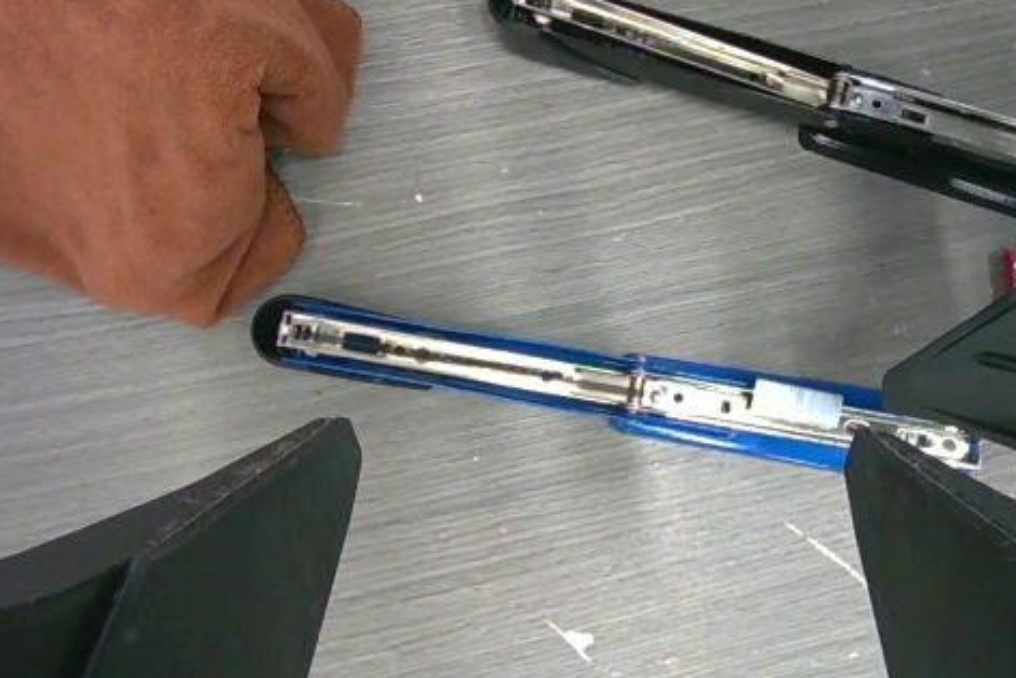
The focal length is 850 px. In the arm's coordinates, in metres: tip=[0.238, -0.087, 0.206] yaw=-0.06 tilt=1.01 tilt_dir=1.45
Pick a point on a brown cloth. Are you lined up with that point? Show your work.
Brown cloth: pixel (121, 59)
Where the gripper would land if it went straight down: (559, 442)
Offset right in the picture ≈ -0.136 m
Offset up in the picture ≈ 0.112 m
Picture right, in the arm's axes = (cos(yaw), sin(yaw)) = (cos(-0.06), sin(-0.06)) = (0.998, -0.060)
Picture up, in the arm's axes = (-sin(yaw), cos(yaw)) = (0.060, 0.998)
Move = offset right × picture right + offset up × picture up = -0.136 × (0.998, -0.060) + 0.112 × (0.060, 0.998) = (-0.129, 0.120) m
New position = tip + move = (0.238, -0.087) + (-0.129, 0.120) = (0.109, 0.033) m
Distance to move = √((-0.129)² + 0.120²) = 0.176 m
Lined up (within 0.02 m)? 0.176 ≥ 0.02, so no
